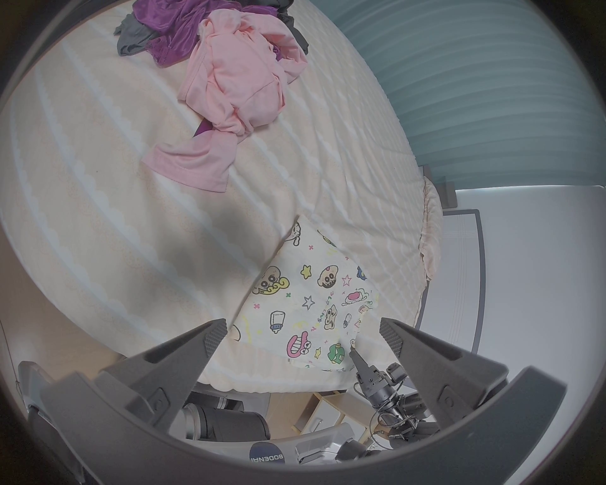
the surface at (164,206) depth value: 15.1 cm.
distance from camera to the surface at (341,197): 35.2 cm.
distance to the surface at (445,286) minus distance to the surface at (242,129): 75.0 cm.
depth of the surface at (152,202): 14.2 cm.
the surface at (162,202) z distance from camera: 14.9 cm.
